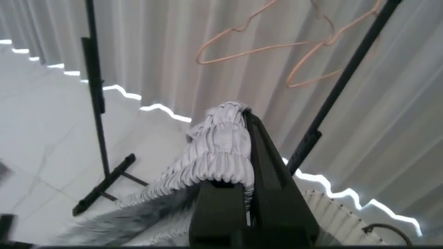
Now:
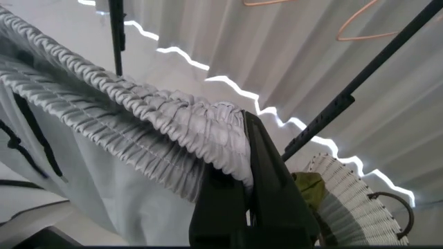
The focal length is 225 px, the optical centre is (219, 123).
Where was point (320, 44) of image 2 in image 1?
[290, 86]
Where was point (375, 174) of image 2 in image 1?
[373, 205]
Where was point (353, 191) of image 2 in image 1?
[348, 227]
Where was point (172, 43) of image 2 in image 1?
[154, 101]
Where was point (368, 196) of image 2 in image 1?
[363, 230]
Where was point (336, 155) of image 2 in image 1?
[329, 191]
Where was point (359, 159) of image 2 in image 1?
[354, 191]
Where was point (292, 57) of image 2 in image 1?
[267, 100]
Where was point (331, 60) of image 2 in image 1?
[303, 99]
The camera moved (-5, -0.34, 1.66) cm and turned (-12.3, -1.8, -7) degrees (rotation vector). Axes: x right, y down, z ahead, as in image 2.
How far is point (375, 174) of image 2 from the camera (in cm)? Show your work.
In image 1: (373, 205)
Lens distortion: small
Without the rotation = (373, 205) rotated by (12.3, 1.8, 7) degrees = (366, 172)
Shift in x = 366 - 375 = -9 px, too small to triangulate
Estimated depth: about 149.6 cm
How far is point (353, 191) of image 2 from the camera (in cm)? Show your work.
In image 1: (348, 227)
Lens distortion: small
Without the rotation = (348, 227) rotated by (12.3, 1.8, 7) degrees = (337, 188)
Shift in x = 337 - 353 = -16 px
Pixels from centre = 337 - 219 = 118 px
Depth = (focal length * move right - pixels from centre * move ahead) / shift = (225 * (-5) - 118 * 1.66) / (-16) = (-1125 - 195.88) / (-16) = -1320.88 / (-16) = 82.6 cm
